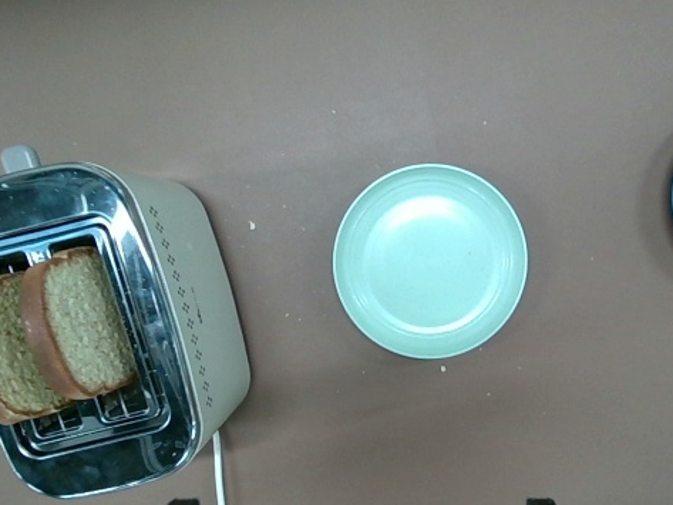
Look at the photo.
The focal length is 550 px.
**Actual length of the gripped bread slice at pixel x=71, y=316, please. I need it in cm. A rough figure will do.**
10

